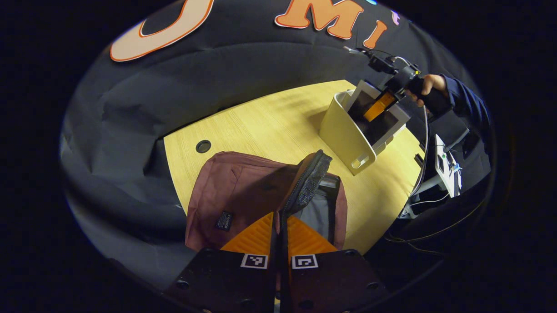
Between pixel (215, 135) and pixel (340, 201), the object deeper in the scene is pixel (215, 135).
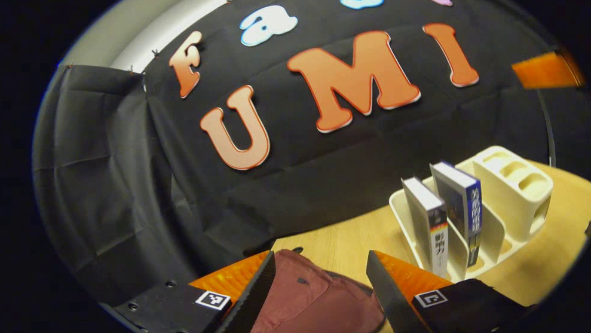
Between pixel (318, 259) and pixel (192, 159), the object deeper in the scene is pixel (192, 159).
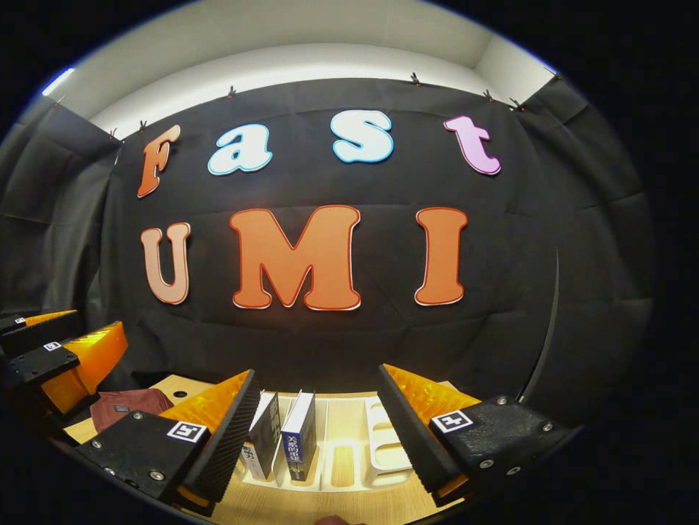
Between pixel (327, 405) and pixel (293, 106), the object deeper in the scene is pixel (293, 106).
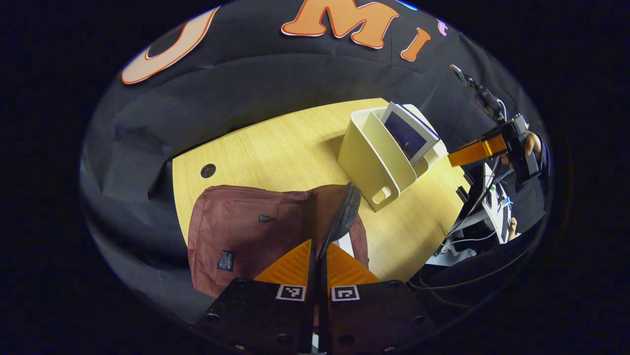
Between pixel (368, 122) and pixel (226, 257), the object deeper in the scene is pixel (368, 122).
